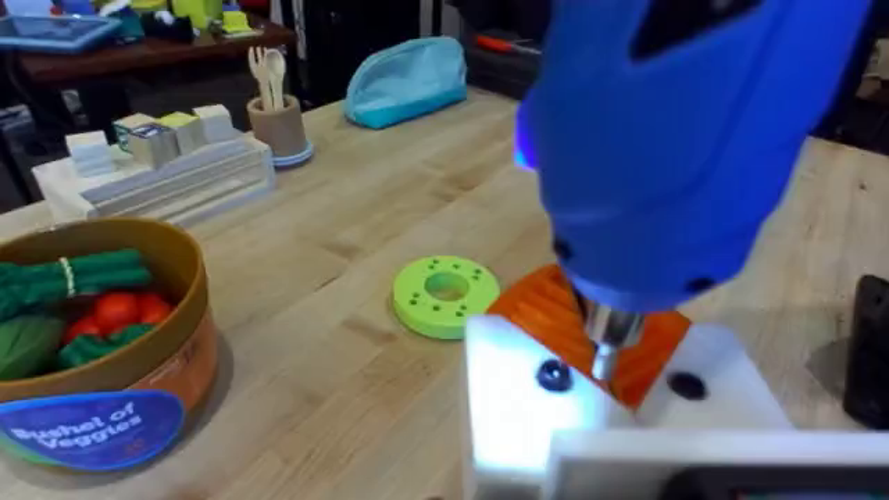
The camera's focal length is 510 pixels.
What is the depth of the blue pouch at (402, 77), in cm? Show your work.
Physical size ≈ 9.8 cm
Edge pixels: (392, 47), (415, 116)
Size in pixels = √((415 - 392)² + (116 - 47)²) = 73 px
Depth = focal length · physical size / size in pixels = 510 · 9.8 / 73 = 68.5 cm
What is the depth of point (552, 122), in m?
0.092
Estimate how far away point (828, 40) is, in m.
0.072
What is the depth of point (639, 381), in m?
0.131
